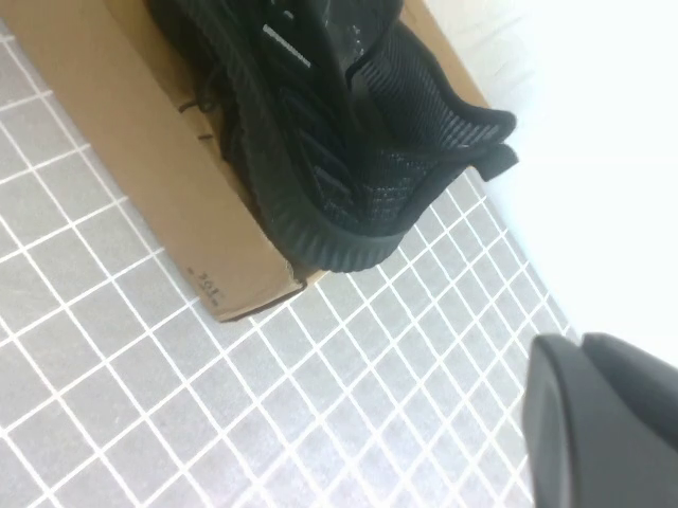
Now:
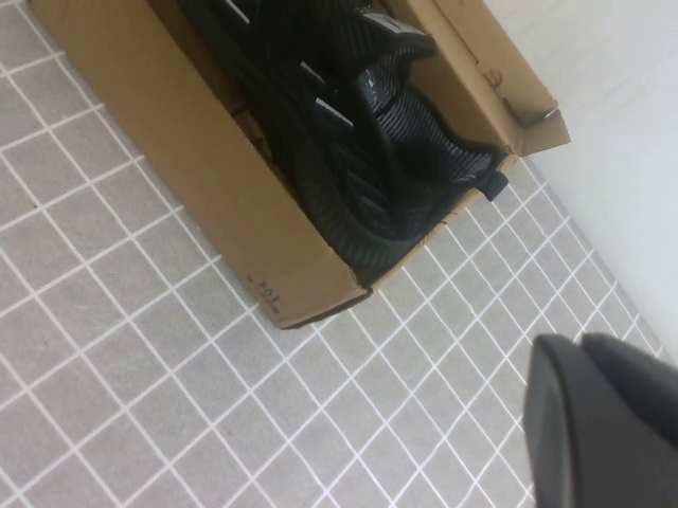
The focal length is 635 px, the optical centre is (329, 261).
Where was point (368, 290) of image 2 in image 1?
[303, 284]
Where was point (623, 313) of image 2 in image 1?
[553, 324]
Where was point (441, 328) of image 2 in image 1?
[378, 330]
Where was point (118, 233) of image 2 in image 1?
[58, 220]
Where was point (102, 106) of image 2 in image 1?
[49, 93]
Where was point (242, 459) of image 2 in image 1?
[174, 450]
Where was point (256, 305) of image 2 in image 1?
[197, 299]
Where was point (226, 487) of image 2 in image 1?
[156, 476]
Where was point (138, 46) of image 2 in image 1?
[87, 35]
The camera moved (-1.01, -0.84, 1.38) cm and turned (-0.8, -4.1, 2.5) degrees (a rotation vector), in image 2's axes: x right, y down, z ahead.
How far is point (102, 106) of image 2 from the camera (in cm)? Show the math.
Match in image 1: (49, 93)
Lens distortion: small
With the camera's turn undone = (49, 93) rotated by (0.8, 4.1, -2.5) degrees = (94, 100)
Parallax in x = 94 - 102 = -8 px, too small to triangulate
Depth: about 49.1 cm
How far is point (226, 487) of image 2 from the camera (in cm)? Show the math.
Match in image 1: (156, 476)
Lens distortion: small
With the camera's turn undone = (156, 476) rotated by (0.8, 4.1, -2.5) degrees = (214, 469)
Parallax in y = 469 - 487 = -18 px
Pixels from centre = 469 - 261 = 208 px
Depth = (focal length * move down - pixels from centre * move ahead) / parallax = (635 * (-0.84) - 208 * 1.38) / (-18) = (-533.4 - 287.04) / (-18) = -820.44 / (-18) = 45.6 cm
